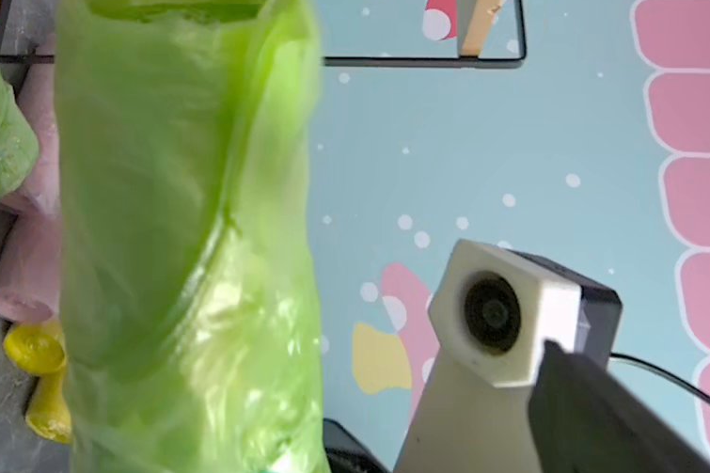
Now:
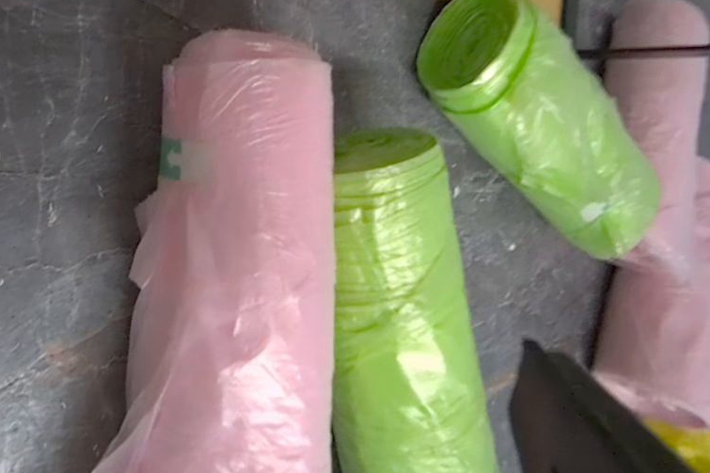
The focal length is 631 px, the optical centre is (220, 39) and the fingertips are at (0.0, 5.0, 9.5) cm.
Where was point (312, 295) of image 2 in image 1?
out of view
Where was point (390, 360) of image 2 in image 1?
out of view
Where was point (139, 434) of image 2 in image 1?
out of view
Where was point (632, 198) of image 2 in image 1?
[14, 152]
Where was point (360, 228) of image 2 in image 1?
out of view
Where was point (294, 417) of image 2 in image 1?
out of view
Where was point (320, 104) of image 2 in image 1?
out of view
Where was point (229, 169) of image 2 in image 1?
out of view
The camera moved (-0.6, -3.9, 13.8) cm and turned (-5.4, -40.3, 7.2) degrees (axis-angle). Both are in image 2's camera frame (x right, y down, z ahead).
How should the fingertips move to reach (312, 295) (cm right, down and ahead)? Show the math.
Same point in image 1: out of view, so can't triangulate
Estimated depth ≈ 16.8 cm
Right of the camera ≈ 2.5 cm
Down from the camera ≈ 6.4 cm
Offset = (right, down, depth) - fingertips = (2.5, 6.4, 16.8) - (0.0, 5.0, 9.5) = (2.5, 1.4, 7.3) cm
Would the fingertips close on that exact spot? no
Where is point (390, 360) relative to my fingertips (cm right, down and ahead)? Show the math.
Same point in image 1: out of view, so can't triangulate
Estimated depth ≈ 19.4 cm
Right of the camera ≈ 5.2 cm
Down from the camera ≈ 9.3 cm
Offset = (right, down, depth) - fingertips = (5.2, 9.3, 19.4) - (0.0, 5.0, 9.5) = (5.2, 4.3, 9.9) cm
Would the fingertips close on that exact spot? no
